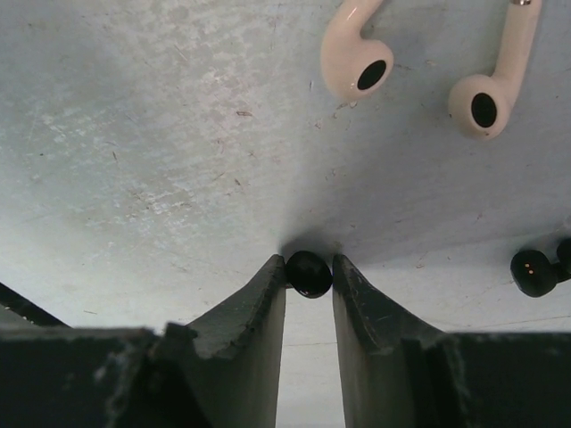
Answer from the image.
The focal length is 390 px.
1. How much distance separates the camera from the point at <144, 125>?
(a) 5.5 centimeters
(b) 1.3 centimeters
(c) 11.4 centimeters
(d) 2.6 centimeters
c
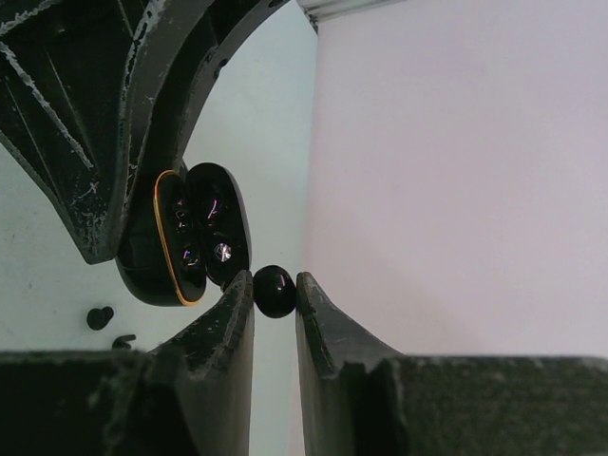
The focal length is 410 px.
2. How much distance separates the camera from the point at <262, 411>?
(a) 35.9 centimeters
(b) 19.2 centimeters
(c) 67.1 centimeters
c
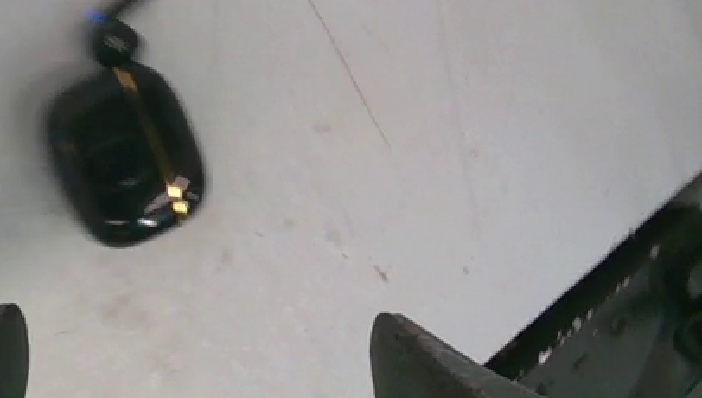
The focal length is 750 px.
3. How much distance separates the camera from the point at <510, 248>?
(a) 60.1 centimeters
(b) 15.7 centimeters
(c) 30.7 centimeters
c
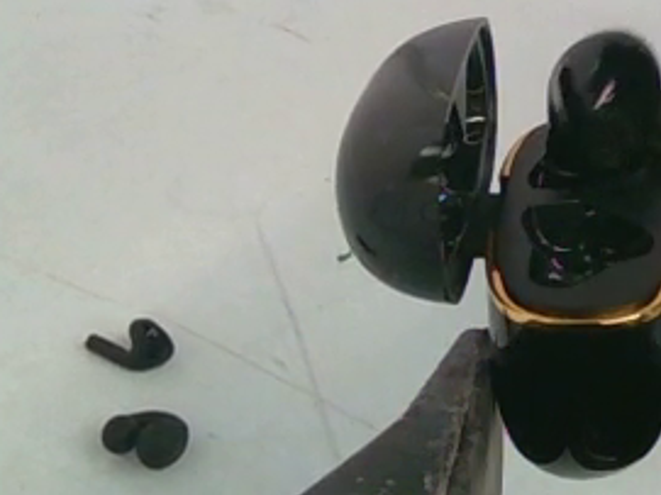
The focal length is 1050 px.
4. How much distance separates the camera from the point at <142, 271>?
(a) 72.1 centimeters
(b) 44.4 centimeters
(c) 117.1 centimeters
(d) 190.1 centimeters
b
